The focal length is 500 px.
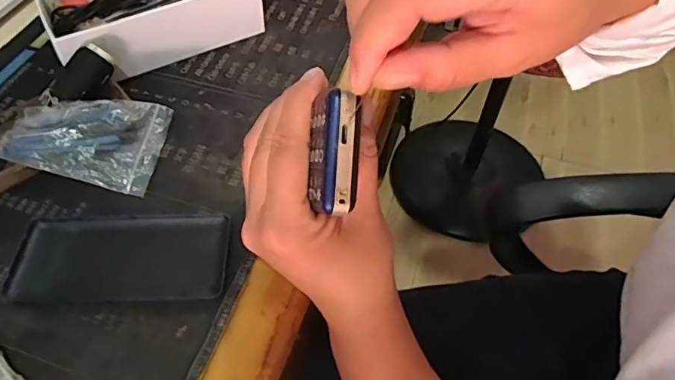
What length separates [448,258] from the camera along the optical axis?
1194 mm

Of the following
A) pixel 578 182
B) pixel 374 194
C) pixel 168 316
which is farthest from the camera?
pixel 578 182

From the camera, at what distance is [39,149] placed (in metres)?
0.322

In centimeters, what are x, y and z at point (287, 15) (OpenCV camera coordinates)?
(-4.7, -16.2, 45.8)

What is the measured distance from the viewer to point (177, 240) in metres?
0.302

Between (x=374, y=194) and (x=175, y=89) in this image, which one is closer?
(x=374, y=194)

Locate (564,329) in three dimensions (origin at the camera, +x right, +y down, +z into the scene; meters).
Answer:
(0.173, 0.106, 0.403)

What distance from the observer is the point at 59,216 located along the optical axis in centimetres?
31.7

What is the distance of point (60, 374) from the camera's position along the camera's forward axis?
262 millimetres

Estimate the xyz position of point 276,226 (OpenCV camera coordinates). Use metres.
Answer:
(-0.029, 0.017, 0.235)

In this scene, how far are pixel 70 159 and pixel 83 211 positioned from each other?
3.7 cm

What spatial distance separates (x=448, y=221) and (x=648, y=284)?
0.942 meters

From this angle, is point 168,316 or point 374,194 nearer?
point 374,194

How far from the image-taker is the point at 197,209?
0.329m

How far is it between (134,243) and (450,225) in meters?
0.999

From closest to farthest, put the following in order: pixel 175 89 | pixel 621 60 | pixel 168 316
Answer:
pixel 168 316, pixel 621 60, pixel 175 89

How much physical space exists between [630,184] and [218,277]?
0.423 metres

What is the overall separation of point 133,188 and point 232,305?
11.2 centimetres

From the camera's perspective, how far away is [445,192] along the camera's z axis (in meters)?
1.233

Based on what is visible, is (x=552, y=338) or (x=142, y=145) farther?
(x=552, y=338)

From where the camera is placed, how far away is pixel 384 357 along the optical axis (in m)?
0.273

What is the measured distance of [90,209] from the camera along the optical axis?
0.322 m

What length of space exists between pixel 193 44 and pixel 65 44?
3.97 inches
